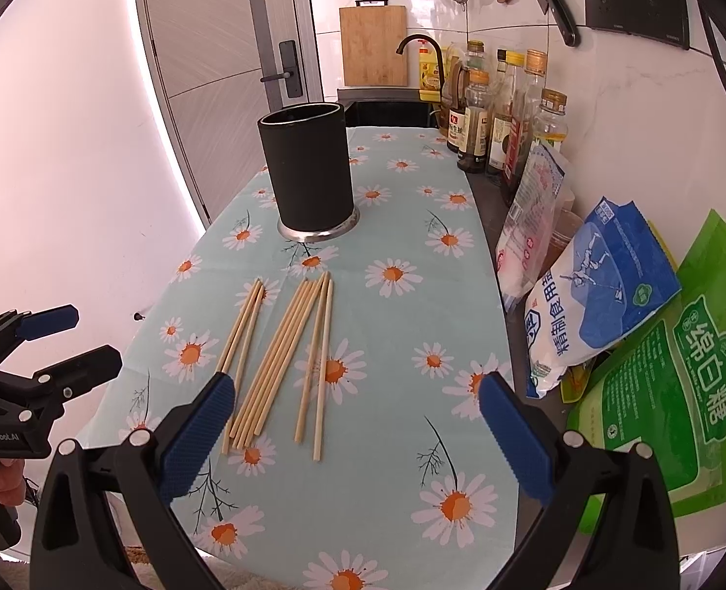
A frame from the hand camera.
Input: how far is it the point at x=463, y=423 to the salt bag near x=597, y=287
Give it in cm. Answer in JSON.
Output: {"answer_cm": 15.1}
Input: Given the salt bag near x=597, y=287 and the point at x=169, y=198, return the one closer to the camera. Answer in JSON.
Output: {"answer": "salt bag near x=597, y=287"}
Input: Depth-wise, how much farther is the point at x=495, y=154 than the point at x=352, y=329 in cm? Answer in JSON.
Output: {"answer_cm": 15.0}
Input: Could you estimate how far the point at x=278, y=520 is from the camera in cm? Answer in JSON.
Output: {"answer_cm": 17.2}
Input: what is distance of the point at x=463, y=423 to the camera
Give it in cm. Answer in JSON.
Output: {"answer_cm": 21.8}
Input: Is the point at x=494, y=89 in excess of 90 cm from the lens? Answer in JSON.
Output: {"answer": false}
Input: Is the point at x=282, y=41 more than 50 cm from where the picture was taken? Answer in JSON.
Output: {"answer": true}
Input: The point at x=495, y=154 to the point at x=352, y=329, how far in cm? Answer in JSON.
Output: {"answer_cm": 39.3}
